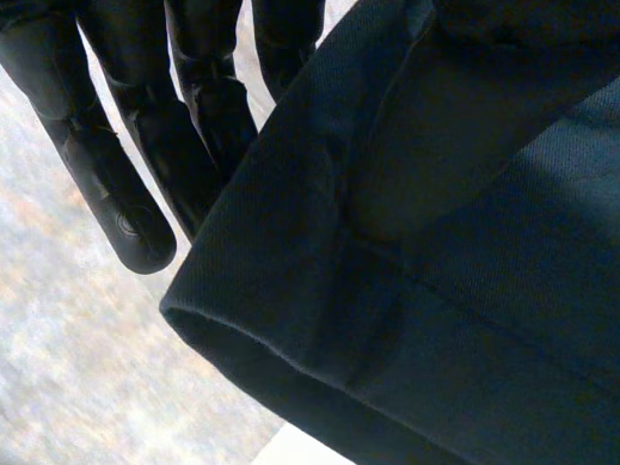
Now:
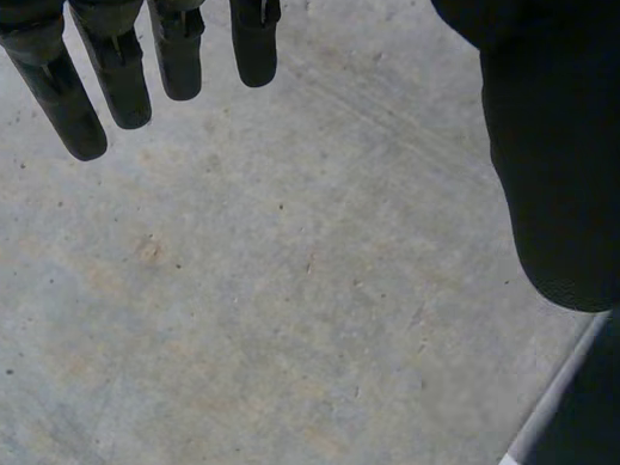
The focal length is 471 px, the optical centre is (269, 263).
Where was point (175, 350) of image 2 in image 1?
[89, 282]
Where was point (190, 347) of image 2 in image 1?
[103, 281]
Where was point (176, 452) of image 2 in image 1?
[80, 363]
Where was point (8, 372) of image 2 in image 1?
out of view
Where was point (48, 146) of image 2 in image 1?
out of view
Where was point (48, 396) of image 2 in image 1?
out of view
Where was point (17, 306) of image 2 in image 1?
out of view
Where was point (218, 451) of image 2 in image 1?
[117, 364]
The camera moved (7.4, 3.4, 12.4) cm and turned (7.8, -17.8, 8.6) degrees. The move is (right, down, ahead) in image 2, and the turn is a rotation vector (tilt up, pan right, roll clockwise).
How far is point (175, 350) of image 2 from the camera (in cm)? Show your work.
In image 1: (89, 282)
Lens distortion: small
With the camera's turn undone = (89, 282) rotated by (-7.8, 17.8, -8.6) degrees = (251, 359)
Disparity in x = 251 − 175 = 76 px
Pixels from centre = 251 − 269 = -18 px
Depth = (focal length × move right − pixels from centre × move ahead) ÷ disparity = (471 × 7.4 − (-18) × 12.4) ÷ 76 = (3485.4 − (-223.2)) ÷ 76 = 3708.6 ÷ 76 = 48.8 cm
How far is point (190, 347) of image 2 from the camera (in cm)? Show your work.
In image 1: (103, 281)
Lens distortion: small
With the camera's turn undone = (103, 281) rotated by (-7.8, 17.8, -8.6) degrees = (263, 356)
Disparity in x = 263 − 190 = 73 px
Pixels from centre = 263 − 269 = -6 px
Depth = (focal length × move right − pixels from centre × move ahead) ÷ disparity = (471 × 7.4 − (-6) × 12.4) ÷ 73 = (3485.4 − (-74.4)) ÷ 73 = 3559.8 ÷ 73 = 48.8 cm
